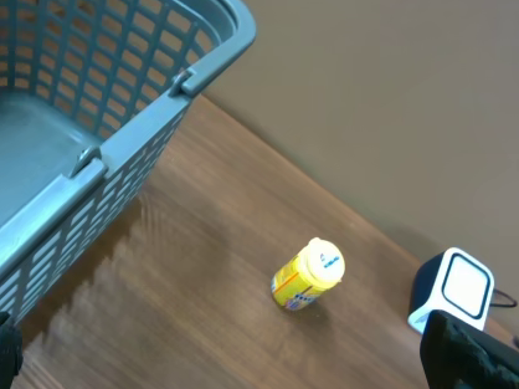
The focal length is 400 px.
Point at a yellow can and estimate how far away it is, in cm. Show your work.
Location: (313, 271)
Edge pixels: (292, 259), (323, 292)
Size in the image = √((323 - 292)² + (292 - 259)²) = 45 px
True size ≈ 5.2 cm
Depth = focal length × true size / size in the image = 400 × 5.2 / 45 = 46.2 cm
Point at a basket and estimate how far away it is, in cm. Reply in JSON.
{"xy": [18, 73], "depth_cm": 51.1}
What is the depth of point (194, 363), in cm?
43.9
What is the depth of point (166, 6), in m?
0.40
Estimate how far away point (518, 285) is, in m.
0.65
